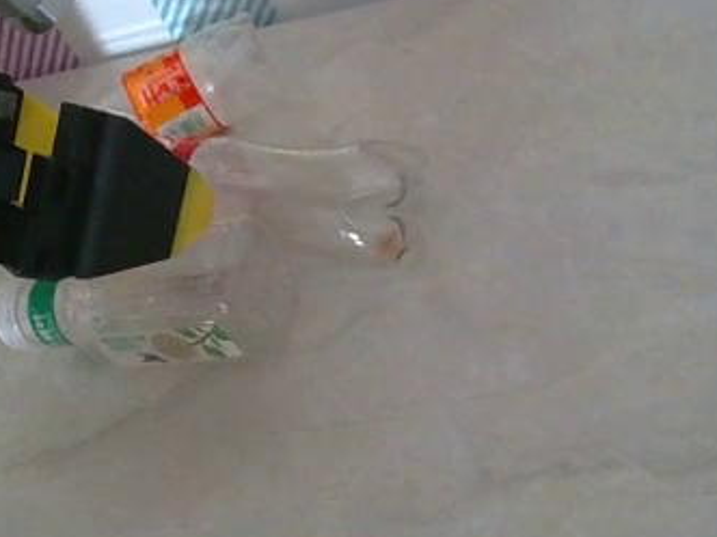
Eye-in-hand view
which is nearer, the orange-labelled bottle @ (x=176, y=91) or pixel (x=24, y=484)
Should be pixel (x=24, y=484).
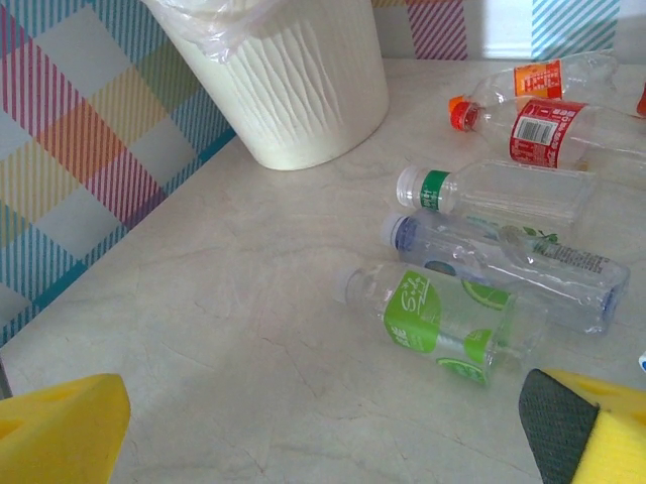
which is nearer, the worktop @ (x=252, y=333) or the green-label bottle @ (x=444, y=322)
Should be the green-label bottle.
